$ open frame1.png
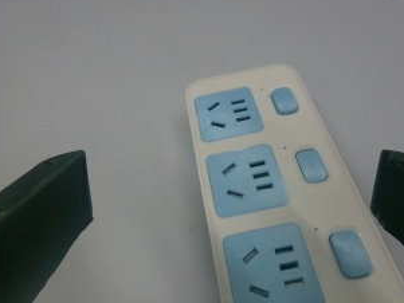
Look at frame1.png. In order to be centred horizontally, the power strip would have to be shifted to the left.
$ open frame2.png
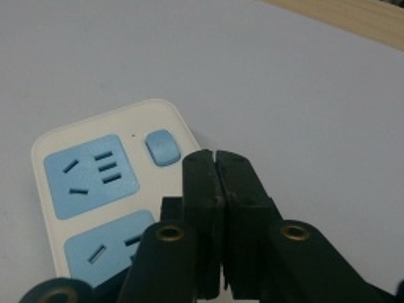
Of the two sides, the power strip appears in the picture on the left.
